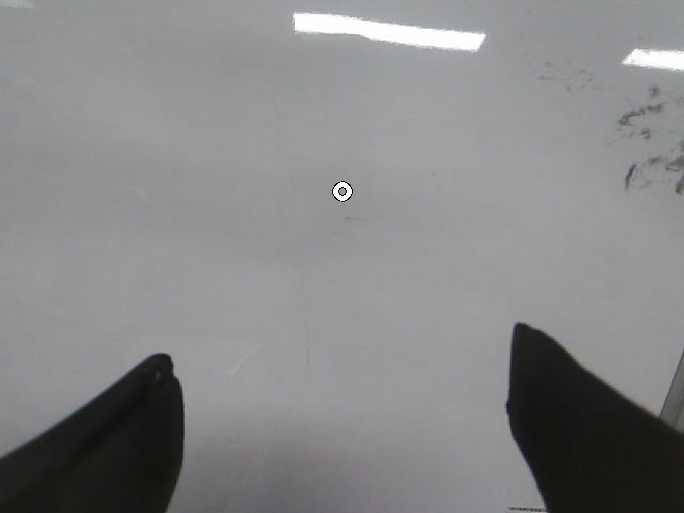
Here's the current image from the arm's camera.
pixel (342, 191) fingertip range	19.7 cm
